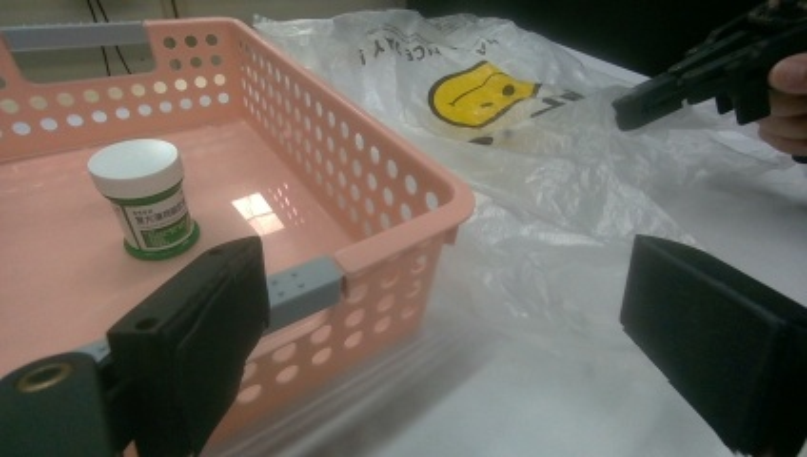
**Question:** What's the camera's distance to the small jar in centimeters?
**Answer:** 20.2 cm

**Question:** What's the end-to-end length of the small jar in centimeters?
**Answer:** 6.4 cm

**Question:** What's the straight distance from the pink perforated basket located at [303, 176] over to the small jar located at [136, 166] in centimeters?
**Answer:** 10.7 cm

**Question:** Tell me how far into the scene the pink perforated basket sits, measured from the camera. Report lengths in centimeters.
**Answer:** 28.9 cm

